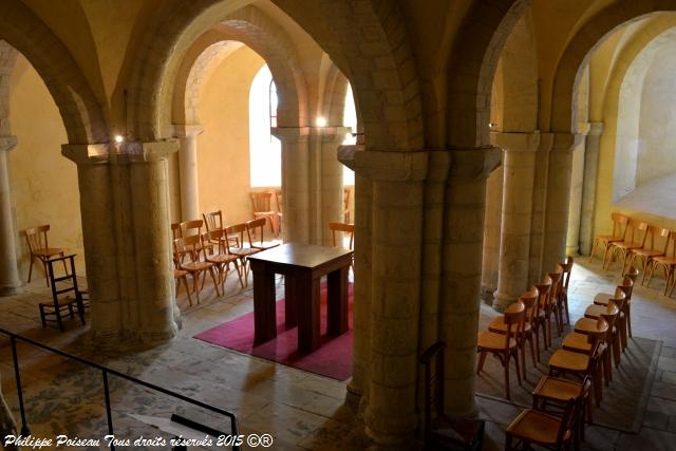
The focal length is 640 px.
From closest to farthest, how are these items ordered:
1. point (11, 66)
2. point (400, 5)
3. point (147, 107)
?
point (400, 5) < point (147, 107) < point (11, 66)

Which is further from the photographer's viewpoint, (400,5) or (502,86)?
(502,86)

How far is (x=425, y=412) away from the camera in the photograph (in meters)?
4.78

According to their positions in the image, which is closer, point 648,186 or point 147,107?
point 147,107

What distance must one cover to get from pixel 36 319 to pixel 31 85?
4.09m

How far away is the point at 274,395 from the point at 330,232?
502 cm

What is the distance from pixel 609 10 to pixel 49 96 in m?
8.70

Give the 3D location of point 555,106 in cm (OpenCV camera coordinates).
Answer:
(278, -153, 819)

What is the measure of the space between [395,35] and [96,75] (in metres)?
3.89

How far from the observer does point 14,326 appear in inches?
335

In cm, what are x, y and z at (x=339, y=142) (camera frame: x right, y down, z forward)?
(3, -141, 1079)

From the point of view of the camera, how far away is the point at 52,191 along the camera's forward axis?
11086 millimetres

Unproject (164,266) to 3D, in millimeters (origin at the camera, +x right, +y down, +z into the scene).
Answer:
(-2091, 496, 7691)

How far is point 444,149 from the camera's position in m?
4.83

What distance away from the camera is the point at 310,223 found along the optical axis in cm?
1090

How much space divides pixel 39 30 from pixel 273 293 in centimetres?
384

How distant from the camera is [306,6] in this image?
20.0 ft

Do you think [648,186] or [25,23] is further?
[648,186]

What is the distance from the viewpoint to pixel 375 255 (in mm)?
4965

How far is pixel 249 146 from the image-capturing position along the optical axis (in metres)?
14.8

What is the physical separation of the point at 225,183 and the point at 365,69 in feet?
33.1

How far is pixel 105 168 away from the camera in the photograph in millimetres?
7277

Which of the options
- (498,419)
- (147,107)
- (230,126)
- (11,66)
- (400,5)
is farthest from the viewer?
(230,126)
